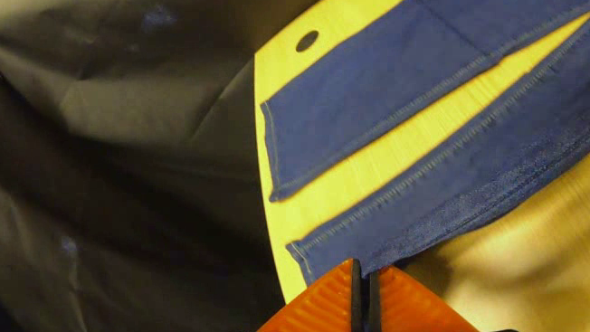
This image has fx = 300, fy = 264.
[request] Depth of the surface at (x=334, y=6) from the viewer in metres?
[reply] 0.442 m
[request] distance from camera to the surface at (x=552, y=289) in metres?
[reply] 0.133 m
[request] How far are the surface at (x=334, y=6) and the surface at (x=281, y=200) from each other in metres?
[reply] 0.383 m
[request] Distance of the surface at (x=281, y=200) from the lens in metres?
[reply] 0.377 m
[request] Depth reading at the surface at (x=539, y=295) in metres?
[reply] 0.139 m
